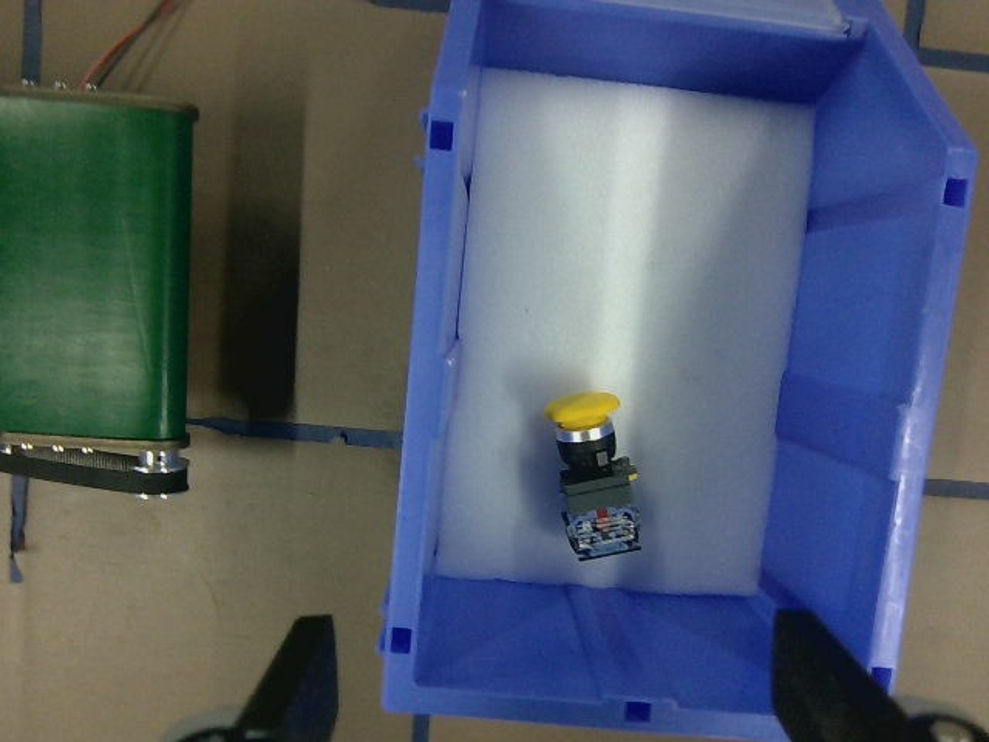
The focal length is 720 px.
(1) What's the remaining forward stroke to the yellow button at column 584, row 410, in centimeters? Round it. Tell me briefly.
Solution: Roughly 18cm.
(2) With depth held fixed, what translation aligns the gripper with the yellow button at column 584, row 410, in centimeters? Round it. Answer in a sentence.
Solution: I'd say 3cm to the right and 2cm up.
